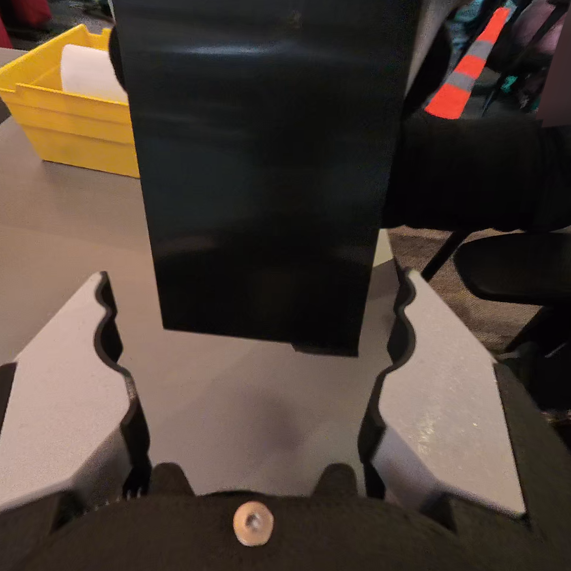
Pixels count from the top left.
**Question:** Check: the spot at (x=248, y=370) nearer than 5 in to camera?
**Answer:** No

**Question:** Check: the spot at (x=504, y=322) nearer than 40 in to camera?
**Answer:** No

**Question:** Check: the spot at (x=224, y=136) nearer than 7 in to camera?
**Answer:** Yes

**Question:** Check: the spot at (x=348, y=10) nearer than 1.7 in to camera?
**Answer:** No

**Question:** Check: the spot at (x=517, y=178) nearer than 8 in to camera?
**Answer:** No

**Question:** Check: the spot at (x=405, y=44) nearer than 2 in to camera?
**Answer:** No

